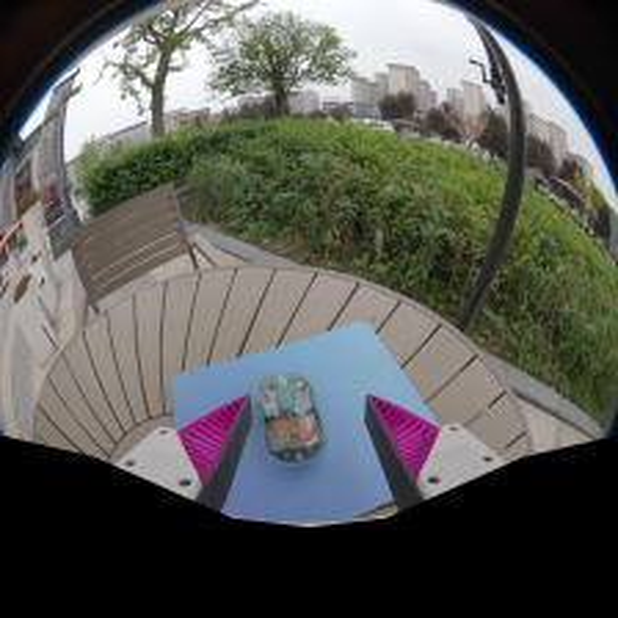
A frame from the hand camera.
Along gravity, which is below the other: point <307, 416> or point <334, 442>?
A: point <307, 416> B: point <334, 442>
B: point <334, 442>
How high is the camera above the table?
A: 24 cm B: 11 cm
A: 24 cm
